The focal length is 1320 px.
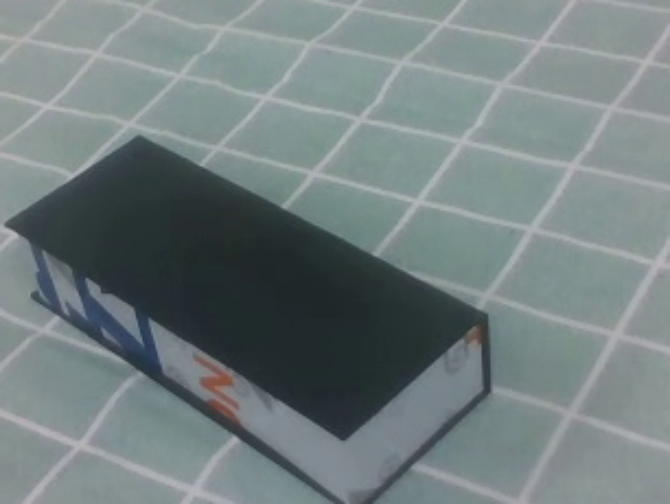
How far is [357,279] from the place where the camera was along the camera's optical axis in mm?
440

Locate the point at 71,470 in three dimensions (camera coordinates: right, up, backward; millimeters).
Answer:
(-87, -72, -435)

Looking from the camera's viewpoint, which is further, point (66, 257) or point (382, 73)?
point (382, 73)

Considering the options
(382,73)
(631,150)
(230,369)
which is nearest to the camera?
(230,369)

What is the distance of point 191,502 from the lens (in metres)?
0.419

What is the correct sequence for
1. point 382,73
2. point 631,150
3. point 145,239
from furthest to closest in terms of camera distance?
point 382,73
point 631,150
point 145,239

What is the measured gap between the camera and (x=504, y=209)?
517mm

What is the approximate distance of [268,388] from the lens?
1.341 ft

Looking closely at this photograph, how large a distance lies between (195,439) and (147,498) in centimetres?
2.7

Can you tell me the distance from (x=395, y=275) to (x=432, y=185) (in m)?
0.102

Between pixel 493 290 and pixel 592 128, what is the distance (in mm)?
108

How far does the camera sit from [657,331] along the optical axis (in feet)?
1.500

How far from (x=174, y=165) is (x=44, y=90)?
0.503 ft

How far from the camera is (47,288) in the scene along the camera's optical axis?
484 mm

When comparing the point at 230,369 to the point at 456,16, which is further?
the point at 456,16

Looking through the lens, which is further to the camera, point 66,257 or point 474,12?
point 474,12

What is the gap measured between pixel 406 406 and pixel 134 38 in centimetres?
31.3

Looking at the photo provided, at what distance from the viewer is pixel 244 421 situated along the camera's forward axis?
432 mm

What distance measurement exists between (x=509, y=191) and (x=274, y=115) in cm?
11.7

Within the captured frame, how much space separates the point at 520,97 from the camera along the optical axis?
576 millimetres

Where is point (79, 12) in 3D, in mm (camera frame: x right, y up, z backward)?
(-130, 122, -679)

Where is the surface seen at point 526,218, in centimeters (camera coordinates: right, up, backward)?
(7.4, 1.3, -51.3)

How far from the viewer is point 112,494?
1.397 ft
